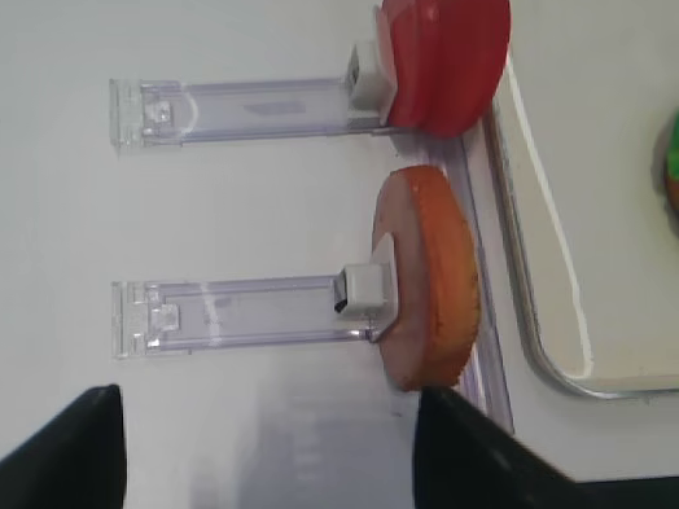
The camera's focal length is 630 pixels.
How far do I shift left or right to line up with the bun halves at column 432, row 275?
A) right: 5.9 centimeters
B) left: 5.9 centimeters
A
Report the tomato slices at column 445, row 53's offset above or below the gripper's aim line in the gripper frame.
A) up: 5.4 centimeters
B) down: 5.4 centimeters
A
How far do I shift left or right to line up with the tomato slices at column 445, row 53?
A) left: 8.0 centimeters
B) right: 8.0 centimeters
B
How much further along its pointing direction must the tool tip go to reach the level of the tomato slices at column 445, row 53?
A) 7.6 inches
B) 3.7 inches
A
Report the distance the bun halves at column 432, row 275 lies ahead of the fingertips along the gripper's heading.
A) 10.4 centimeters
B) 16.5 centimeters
A
